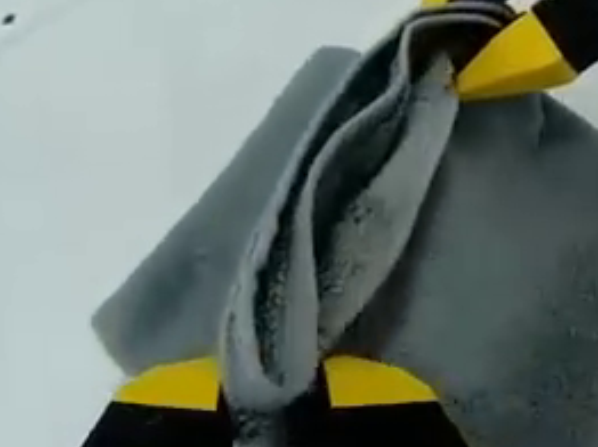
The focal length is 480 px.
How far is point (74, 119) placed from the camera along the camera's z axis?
0.751 ft

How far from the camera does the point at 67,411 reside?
0.16m

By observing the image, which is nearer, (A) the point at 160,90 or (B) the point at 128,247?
(B) the point at 128,247

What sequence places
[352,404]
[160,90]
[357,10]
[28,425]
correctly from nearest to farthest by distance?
[352,404] < [28,425] < [160,90] < [357,10]

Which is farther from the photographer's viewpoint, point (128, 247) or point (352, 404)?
point (128, 247)

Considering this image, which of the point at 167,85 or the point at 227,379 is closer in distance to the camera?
the point at 227,379

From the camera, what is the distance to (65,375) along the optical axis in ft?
0.56

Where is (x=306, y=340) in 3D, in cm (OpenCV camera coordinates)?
(0.2, 2.6, 10.5)

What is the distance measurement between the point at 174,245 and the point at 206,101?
0.311 ft

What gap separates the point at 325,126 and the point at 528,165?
8.9 centimetres

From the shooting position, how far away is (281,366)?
10.1 centimetres

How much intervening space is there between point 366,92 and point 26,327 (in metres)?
0.16

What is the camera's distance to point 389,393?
0.09 metres

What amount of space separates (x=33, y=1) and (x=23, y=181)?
0.521 feet

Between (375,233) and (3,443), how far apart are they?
0.540ft

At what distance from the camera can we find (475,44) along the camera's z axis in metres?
0.16

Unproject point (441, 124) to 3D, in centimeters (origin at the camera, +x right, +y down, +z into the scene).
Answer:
(4.9, -3.3, 15.8)

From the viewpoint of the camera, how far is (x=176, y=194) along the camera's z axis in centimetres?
21.2

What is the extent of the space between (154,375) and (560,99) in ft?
0.86

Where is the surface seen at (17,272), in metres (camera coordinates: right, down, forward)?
(-0.123, 0.026, 0.188)

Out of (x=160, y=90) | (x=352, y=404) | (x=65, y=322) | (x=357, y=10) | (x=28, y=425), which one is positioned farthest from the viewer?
(x=357, y=10)

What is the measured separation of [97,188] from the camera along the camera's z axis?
21.0 cm

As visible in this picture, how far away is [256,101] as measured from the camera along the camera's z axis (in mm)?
239
